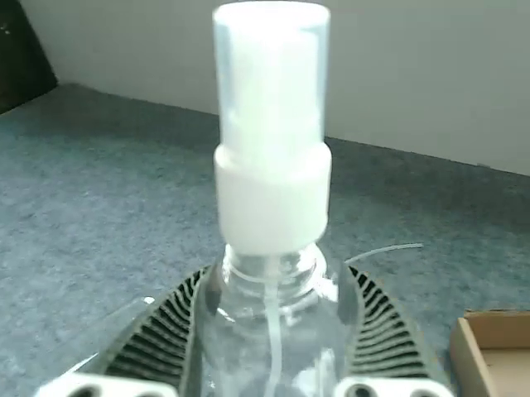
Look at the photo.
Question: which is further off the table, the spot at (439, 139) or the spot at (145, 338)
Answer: The spot at (145, 338)

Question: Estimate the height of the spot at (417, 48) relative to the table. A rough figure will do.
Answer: About 12 cm

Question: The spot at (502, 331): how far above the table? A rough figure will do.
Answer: About 2 cm

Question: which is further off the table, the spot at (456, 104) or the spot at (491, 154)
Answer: The spot at (456, 104)

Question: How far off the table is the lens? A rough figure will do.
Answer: About 27 cm

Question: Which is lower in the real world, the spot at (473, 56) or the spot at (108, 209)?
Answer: The spot at (108, 209)

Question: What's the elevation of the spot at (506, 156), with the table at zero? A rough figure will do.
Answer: About 2 cm

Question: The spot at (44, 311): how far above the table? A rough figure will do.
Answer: About 0 cm

